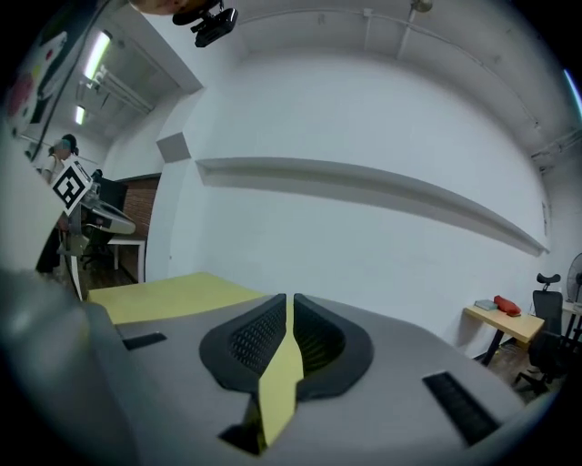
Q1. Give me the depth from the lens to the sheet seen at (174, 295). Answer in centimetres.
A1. It's 40.6 centimetres away.

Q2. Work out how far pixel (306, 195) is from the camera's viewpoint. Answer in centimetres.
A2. That's 82.2 centimetres.

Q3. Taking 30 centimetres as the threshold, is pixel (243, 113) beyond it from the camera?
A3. yes

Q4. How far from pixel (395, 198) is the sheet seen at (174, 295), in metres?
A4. About 1.218 metres, straight-line.

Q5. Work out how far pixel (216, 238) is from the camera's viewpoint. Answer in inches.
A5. It's 36.7 inches away.

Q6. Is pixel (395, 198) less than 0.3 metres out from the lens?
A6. no

